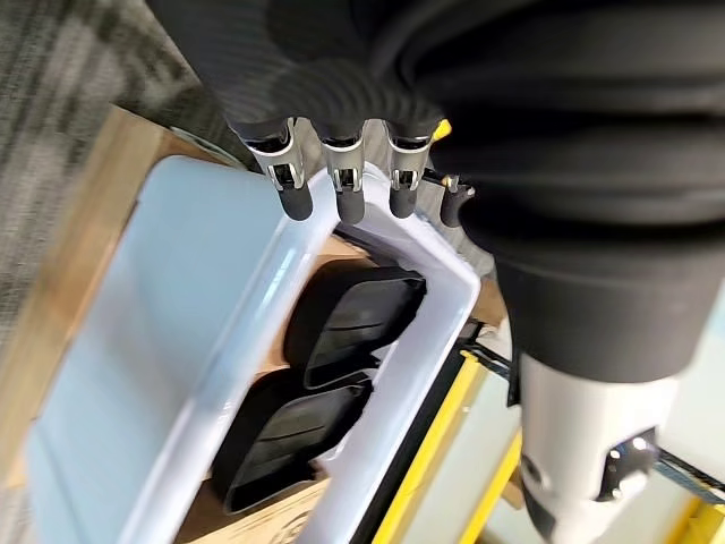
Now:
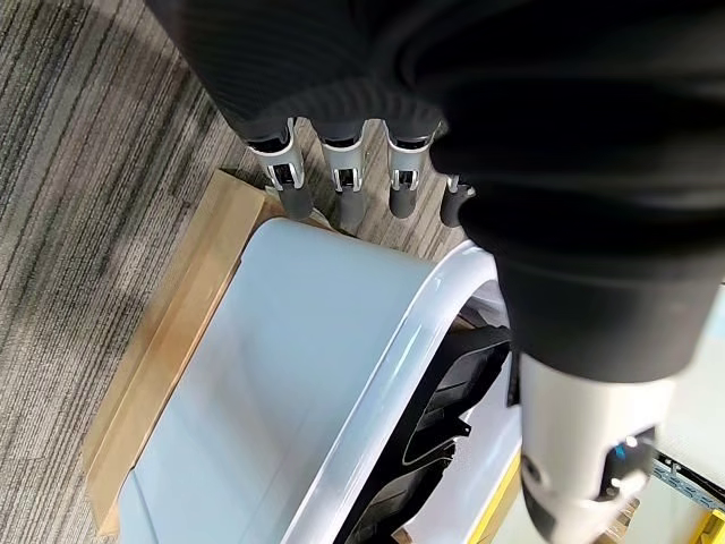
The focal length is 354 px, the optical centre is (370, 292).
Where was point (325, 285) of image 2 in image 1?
[217, 218]
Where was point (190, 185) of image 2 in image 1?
[83, 121]
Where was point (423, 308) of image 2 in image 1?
[295, 229]
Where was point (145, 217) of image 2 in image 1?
[31, 155]
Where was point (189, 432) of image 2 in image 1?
[87, 377]
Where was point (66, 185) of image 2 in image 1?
out of view
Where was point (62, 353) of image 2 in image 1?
out of view
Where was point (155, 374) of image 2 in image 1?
[52, 325]
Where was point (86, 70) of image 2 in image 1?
out of view
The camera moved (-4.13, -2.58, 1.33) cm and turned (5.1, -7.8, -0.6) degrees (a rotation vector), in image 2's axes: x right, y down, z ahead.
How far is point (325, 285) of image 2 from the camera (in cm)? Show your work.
In image 1: (217, 218)
Lens distortion: small
Corrected for the turn = (217, 218) rotated by (-5.1, 7.8, 0.6) degrees = (274, 252)
Disparity in x = 274 - 325 = -51 px
Pixels from centre = 274 - 370 = -96 px
Depth = (focal length · move right - pixels from centre · move ahead) / disparity = (354 · (-4.13) - (-96) · 1.33) / (-51) = (-1462.02 - (-127.68)) / (-51) = -1334.34 / (-51) = 26.2 cm
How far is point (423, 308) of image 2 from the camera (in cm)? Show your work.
In image 1: (295, 229)
Lens distortion: small
Corrected for the turn = (295, 229) rotated by (-5.1, 7.8, 0.6) degrees = (345, 261)
Disparity in x = 345 - 423 = -78 px
Pixels from centre = 345 - 370 = -25 px
Depth = (focal length · move right - pixels from centre · move ahead) / disparity = (354 · (-4.13) - (-25) · 1.33) / (-78) = (-1462.02 - (-33.25)) / (-78) = -1428.77 / (-78) = 18.3 cm
